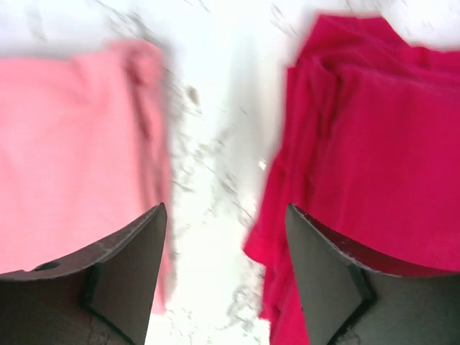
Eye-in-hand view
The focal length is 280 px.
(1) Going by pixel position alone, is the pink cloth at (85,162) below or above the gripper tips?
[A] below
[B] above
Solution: [B] above
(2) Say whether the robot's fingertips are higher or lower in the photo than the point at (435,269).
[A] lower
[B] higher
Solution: [B] higher
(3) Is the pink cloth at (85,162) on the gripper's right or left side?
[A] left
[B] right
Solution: [A] left
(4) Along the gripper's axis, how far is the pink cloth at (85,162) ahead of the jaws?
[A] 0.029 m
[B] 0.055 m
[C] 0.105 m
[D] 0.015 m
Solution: [B] 0.055 m
